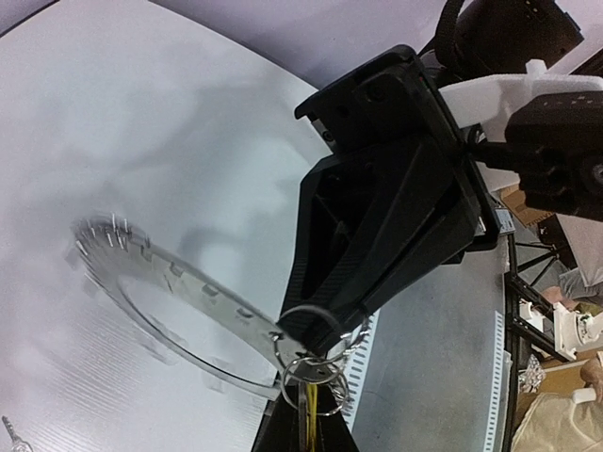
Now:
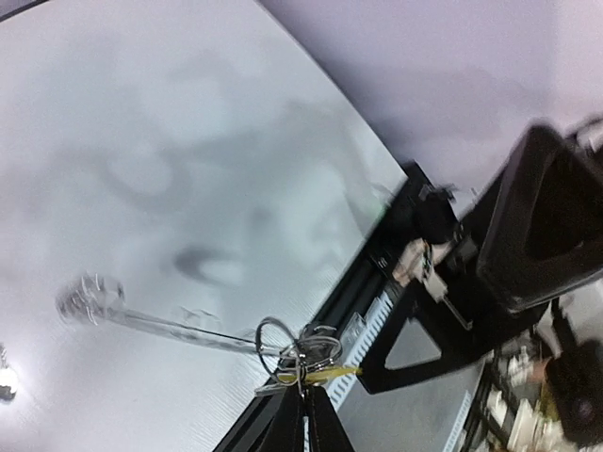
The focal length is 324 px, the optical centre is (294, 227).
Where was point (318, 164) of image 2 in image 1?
[262, 131]
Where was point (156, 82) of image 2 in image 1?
[76, 109]
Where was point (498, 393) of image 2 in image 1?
[528, 302]
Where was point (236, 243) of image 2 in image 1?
[200, 235]
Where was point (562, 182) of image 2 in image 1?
moved
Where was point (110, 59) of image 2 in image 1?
[27, 105]
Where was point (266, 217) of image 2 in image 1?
[222, 199]
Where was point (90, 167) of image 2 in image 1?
[35, 211]
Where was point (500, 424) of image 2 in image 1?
[541, 331]
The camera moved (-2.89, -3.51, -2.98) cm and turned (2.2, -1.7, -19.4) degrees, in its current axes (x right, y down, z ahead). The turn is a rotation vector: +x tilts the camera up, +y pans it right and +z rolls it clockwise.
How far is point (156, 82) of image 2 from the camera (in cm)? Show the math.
Same point in image 1: (76, 109)
Lens distortion: too large to triangulate
Depth ~ 43.2 cm
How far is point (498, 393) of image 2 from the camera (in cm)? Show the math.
Same point in image 1: (528, 302)
Lens distortion: too large to triangulate
Depth ~ 67.5 cm
